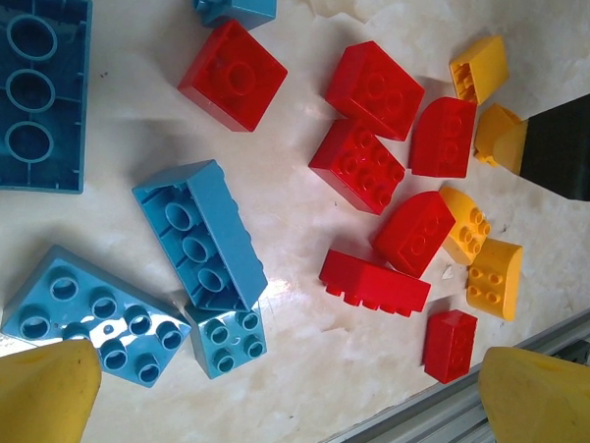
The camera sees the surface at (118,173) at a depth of 15.8 cm.
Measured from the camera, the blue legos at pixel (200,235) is 15.8 cm away.
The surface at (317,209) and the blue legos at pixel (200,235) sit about 8.2 cm from each other.
